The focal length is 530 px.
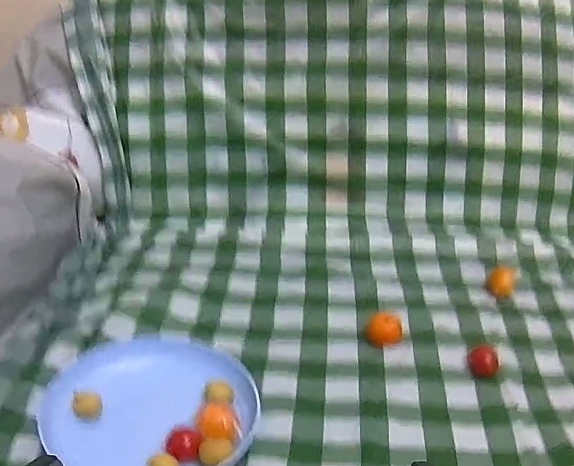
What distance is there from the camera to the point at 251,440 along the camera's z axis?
1.429ft

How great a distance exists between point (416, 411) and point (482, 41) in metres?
0.57

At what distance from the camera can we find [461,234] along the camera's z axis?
779mm

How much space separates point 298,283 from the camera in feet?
2.21

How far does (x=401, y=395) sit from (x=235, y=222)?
411 millimetres

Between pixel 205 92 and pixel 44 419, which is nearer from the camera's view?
pixel 44 419

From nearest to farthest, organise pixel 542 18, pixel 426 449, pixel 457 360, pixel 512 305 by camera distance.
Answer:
pixel 426 449 < pixel 457 360 < pixel 512 305 < pixel 542 18

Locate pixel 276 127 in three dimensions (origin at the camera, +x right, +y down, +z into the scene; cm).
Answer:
(-1.4, -16.1, 80.8)

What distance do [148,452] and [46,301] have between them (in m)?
0.28

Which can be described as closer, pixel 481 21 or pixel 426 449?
pixel 426 449

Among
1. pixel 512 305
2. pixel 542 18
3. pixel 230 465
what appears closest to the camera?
pixel 230 465

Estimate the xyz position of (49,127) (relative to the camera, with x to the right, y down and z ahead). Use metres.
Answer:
(-0.362, -0.177, 0.771)

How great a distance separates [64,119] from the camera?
0.79 meters

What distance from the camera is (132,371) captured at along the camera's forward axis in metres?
0.51

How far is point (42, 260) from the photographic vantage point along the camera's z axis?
0.63m

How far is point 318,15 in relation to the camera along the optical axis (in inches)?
30.08

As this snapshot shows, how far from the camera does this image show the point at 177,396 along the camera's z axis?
1.574 feet

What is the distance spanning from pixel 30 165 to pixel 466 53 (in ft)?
2.10

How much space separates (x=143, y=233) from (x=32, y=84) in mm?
317

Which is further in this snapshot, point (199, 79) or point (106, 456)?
point (199, 79)

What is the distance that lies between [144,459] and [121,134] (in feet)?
1.76

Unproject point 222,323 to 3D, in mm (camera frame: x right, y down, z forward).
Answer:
(-73, 103, 601)

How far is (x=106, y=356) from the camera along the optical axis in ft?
1.66
